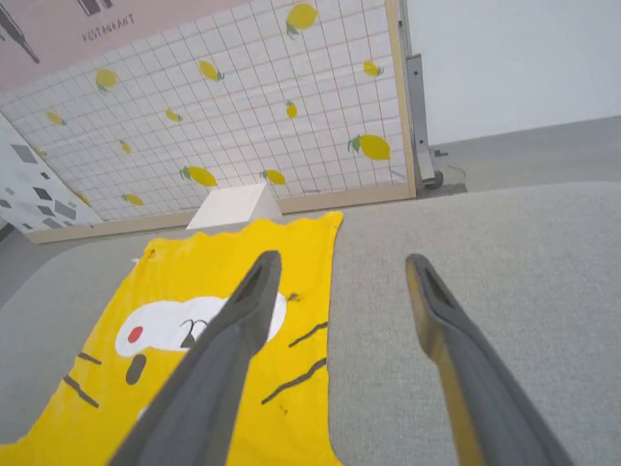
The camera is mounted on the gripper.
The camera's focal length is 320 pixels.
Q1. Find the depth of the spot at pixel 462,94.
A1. 92.8 cm

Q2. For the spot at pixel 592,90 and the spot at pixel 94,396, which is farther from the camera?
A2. The spot at pixel 592,90

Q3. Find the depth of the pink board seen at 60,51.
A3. 87.7 cm

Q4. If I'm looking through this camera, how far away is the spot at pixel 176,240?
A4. 55.1 cm

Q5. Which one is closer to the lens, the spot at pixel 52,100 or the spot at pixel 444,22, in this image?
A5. The spot at pixel 444,22

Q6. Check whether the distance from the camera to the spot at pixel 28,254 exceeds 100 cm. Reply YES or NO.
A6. YES

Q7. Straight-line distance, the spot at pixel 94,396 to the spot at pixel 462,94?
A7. 108.3 cm

